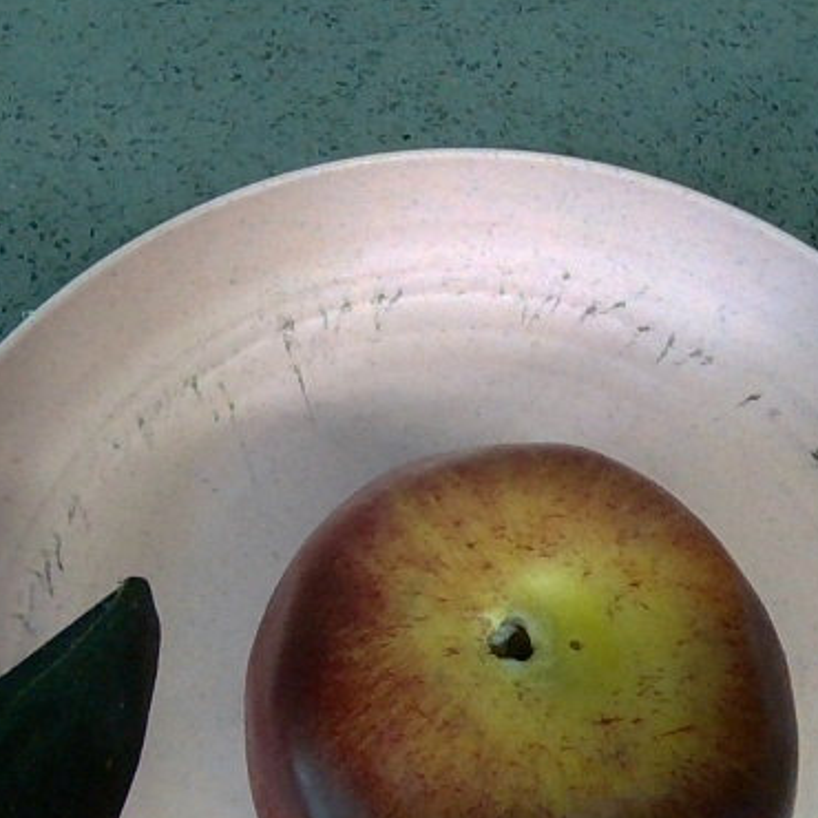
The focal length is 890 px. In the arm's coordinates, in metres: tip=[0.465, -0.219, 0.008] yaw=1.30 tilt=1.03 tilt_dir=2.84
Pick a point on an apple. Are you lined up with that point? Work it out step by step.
Apple: at (525, 695)
Going straight down, the gripper lands at: (496, 623)
Offset right in the picture ≈ 0.002 m
Offset up in the picture ≈ -0.009 m
Picture right, in the arm's axes = (cos(yaw), sin(yaw)) = (cos(1.30), sin(1.30)) = (0.267, 0.964)
Picture up, in the arm's axes = (-sin(yaw), cos(yaw)) = (-0.964, 0.267)
Move = offset right * picture right + offset up * picture up = 0.002 * (0.267, 0.964) + (-0.009) * (-0.964, 0.267) = (0.009, 0.000) m
Target = tip + move = (0.465, -0.219) + (0.009, 0.000) = (0.474, -0.219) m
Distance to move = sqrt(0.009^2 + 0.000^2) = 0.009 m
Lined up (within 0.02 m)? 0.009 < 0.02, so yes
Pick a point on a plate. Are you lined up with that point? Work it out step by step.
Plate: at (381, 330)
Going straight down, the gripper lands at: (496, 623)
Offset right in the picture ≈ -0.015 m
Offset up in the picture ≈ 0.083 m
Picture right, in the arm's axes = (cos(yaw), sin(yaw)) = (cos(1.30), sin(1.30)) = (0.267, 0.964)
Picture up, in the arm's axes = (-sin(yaw), cos(yaw)) = (-0.964, 0.267)
Move = offset right * picture right + offset up * picture up = -0.015 * (0.267, 0.964) + 0.083 * (-0.964, 0.267) = (-0.084, 0.008) m
Target = tip + move = (0.465, -0.219) + (-0.084, 0.008) = (0.381, -0.211) m
Distance to move = sqrt((-0.084)^2 + 0.008^2) = 0.084 m
Lined up (within 0.02 m)? 0.084 >= 0.02, so no
